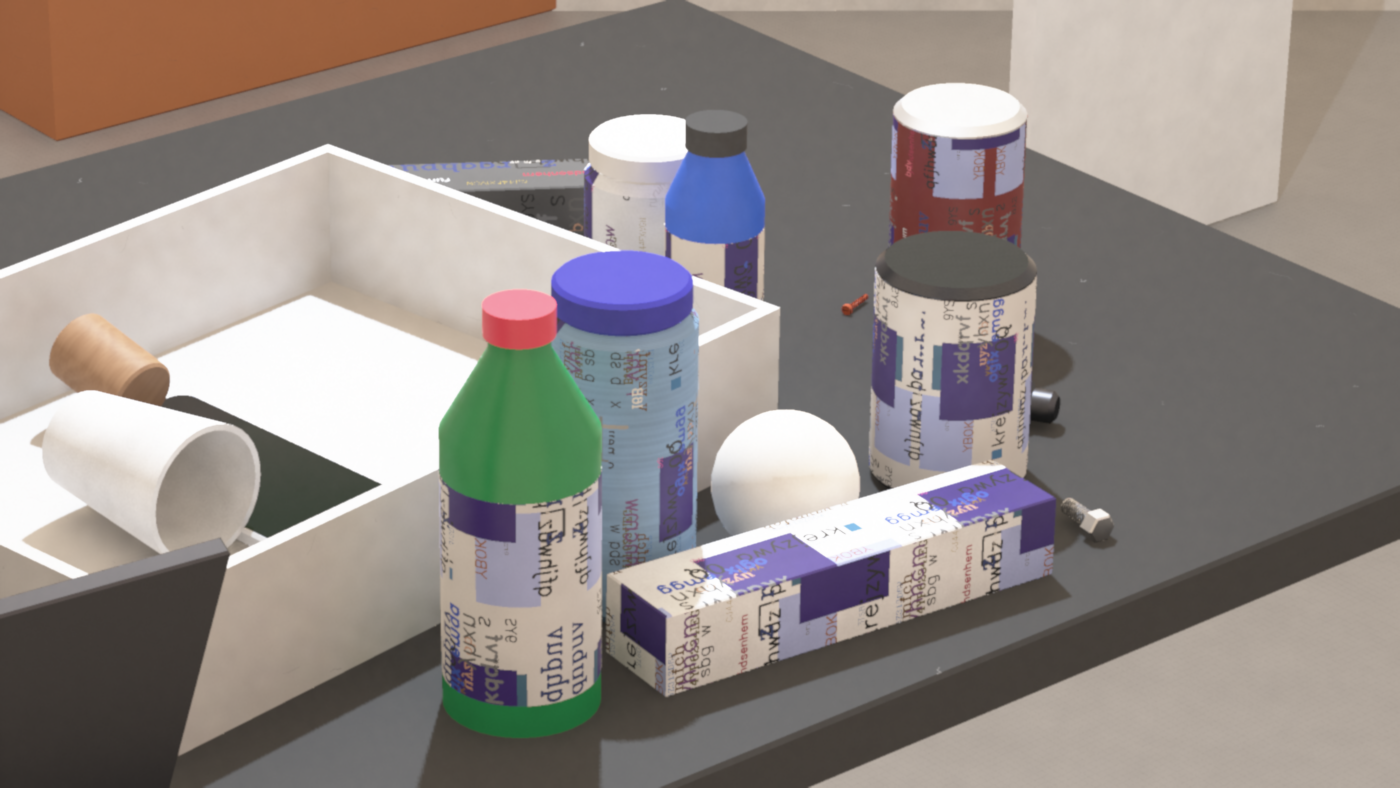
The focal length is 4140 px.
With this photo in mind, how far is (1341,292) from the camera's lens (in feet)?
7.03

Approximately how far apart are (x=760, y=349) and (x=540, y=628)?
27.7cm

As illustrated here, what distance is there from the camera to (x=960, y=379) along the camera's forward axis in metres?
1.89

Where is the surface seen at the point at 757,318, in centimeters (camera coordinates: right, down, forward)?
(2.7, -3.5, 192.2)

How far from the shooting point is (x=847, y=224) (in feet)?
7.27

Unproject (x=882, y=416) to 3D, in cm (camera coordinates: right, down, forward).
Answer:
(8.4, 1.0, 191.4)

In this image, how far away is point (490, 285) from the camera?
2.05 meters

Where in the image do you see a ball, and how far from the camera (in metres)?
(781,471), 1.827 metres

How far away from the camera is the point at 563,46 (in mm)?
2453

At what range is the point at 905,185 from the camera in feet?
6.69

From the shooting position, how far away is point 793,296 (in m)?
2.13

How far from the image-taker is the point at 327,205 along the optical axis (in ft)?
6.93

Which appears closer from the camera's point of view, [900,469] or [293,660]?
[293,660]

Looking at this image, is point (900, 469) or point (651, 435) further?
point (900, 469)

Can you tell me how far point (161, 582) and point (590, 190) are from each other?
63.7 centimetres

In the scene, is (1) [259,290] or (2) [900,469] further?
(1) [259,290]

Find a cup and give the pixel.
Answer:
(153, 469)

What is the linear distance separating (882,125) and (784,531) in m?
0.58

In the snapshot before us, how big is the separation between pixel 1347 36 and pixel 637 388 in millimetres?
3576
